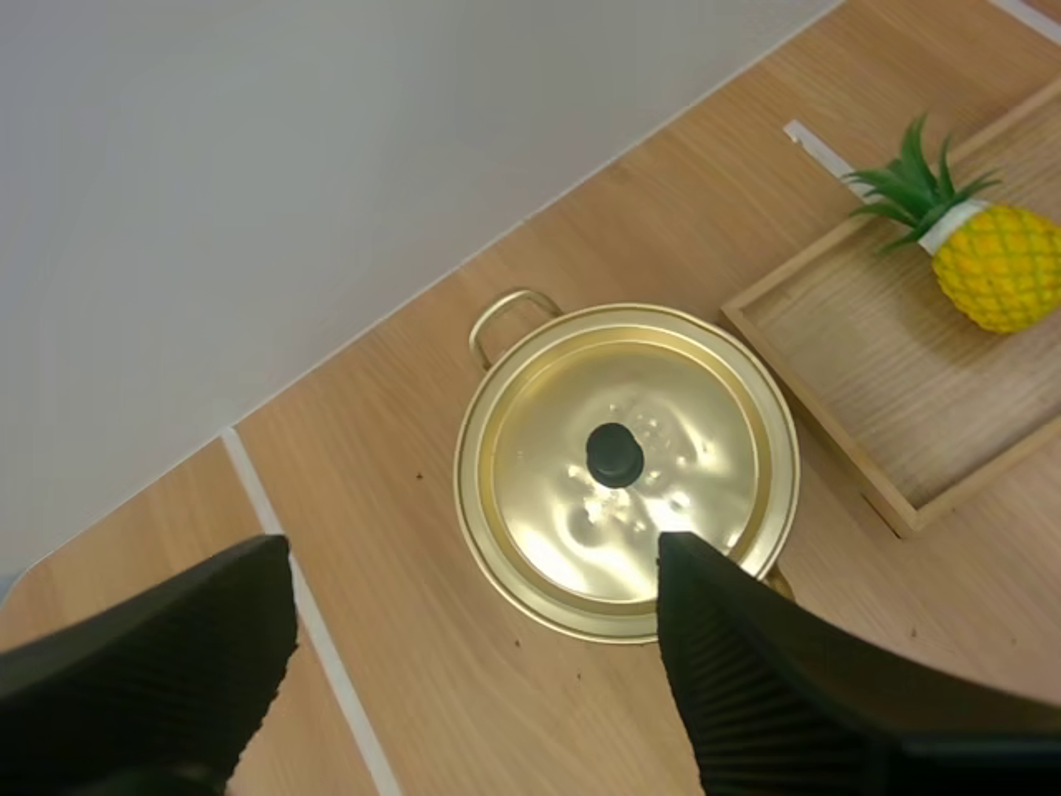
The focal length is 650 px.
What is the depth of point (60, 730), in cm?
6.3
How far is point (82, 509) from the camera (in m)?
0.447
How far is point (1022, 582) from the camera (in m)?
0.325
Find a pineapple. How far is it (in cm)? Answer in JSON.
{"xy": [995, 266], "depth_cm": 31.9}
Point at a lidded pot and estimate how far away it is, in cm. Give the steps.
Position in the image: (627, 465)
Edges: (456, 451), (797, 496)
Size in the image = sqrt((797 - 456)**2 + (496 - 451)**2) = 344 px
Physical size ~ 16.8 cm
Distance = focal length * physical size / size in the image = 650 * 16.8 / 344 = 31.7 cm
